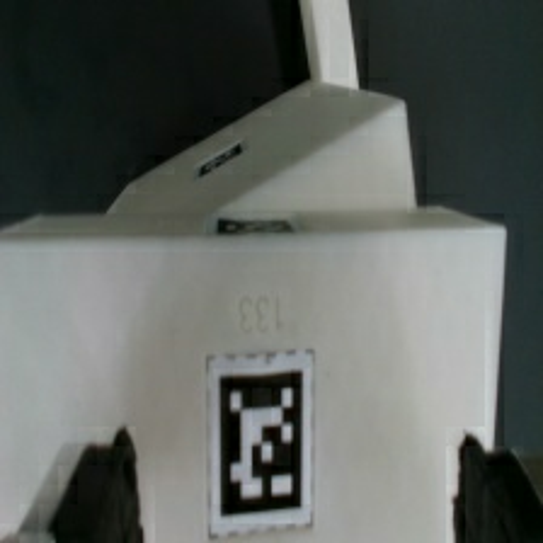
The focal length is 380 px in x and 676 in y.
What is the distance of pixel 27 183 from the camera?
23.2 centimetres

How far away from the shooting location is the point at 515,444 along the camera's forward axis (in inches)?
12.31

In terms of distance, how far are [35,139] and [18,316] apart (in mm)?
175

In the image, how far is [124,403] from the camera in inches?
3.53

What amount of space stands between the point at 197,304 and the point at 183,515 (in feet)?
0.100

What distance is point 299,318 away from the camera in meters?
0.092

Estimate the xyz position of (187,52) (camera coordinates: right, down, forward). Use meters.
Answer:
(-0.053, -0.073, 0.233)

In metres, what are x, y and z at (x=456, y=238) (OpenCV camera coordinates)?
(0.044, -0.004, 0.094)

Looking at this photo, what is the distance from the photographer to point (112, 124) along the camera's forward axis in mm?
234

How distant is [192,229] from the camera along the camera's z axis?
0.088 meters

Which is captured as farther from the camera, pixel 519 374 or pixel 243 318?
pixel 519 374

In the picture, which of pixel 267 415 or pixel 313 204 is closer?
pixel 267 415

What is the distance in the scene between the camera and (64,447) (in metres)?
0.089

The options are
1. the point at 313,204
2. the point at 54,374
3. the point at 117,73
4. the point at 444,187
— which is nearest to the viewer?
the point at 54,374

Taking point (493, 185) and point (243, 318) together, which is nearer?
point (243, 318)

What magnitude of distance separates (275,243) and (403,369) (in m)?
0.038

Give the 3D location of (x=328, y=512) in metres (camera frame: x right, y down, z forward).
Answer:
(0.014, 0.036, 0.100)

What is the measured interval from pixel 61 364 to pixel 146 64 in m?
0.167

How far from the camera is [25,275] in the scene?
84 millimetres

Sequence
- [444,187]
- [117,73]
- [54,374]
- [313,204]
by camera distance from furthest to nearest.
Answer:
[444,187]
[117,73]
[313,204]
[54,374]

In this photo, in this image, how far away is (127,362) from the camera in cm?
8.8

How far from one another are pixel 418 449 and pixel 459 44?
0.678ft

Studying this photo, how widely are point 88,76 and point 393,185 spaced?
7.41 inches
